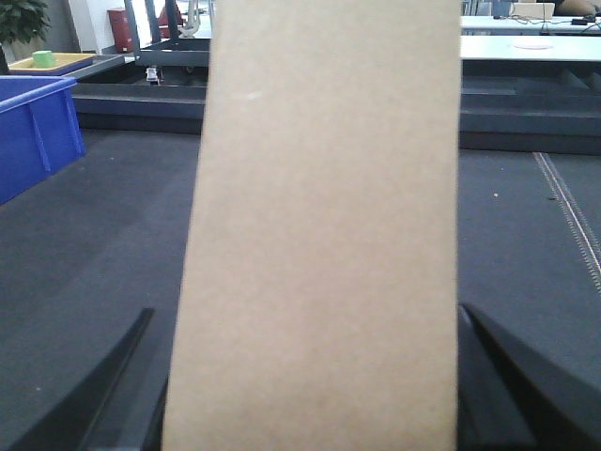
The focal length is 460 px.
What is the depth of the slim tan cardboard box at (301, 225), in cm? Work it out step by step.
Actual span ≈ 4.9 cm
Edges: (189, 224), (455, 227)
Apparent span = √((455 − 189)² + (227 − 224)²) = 266 px
Distance = focal length × actual span ÷ apparent span = 460 × 4.9 ÷ 266 = 8.5 cm
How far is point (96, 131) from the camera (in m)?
1.21
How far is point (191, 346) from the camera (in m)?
0.08
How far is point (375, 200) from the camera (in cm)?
8.4
